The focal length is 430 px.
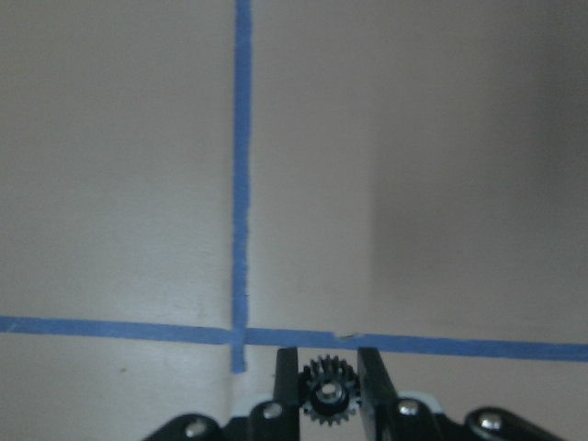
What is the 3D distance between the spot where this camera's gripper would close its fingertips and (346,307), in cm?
8.7

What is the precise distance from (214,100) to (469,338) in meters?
0.198

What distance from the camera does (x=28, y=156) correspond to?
0.840ft

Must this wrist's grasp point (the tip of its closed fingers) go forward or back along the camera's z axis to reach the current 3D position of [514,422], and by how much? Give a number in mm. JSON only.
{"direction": "back", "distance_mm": 56}

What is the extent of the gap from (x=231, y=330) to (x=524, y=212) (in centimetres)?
17.8

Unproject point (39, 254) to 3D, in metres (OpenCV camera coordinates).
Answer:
(-0.155, 0.021, 0.258)

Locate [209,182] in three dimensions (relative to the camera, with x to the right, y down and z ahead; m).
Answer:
(-0.050, -0.022, 0.248)

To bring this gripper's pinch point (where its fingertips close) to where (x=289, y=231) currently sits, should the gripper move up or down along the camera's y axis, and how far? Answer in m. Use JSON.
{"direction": "up", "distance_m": 0.051}

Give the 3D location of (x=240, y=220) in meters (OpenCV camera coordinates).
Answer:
(-0.032, 0.000, 0.248)

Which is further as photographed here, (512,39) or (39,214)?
(39,214)

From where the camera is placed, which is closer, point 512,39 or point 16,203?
point 512,39

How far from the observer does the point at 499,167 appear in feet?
0.773

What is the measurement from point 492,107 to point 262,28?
136 mm

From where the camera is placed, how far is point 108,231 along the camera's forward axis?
0.254 metres

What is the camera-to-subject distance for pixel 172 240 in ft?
0.825

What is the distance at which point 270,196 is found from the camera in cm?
24.6

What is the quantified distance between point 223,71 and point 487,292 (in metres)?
0.195

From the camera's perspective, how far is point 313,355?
248 mm

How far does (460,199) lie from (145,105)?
0.188 meters

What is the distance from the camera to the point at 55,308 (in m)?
0.259

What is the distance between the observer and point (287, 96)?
9.54 inches

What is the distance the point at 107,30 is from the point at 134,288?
15.2 centimetres

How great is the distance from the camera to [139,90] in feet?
0.816

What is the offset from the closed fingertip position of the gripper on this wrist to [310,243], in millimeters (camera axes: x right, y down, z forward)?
(-4, -45, 85)
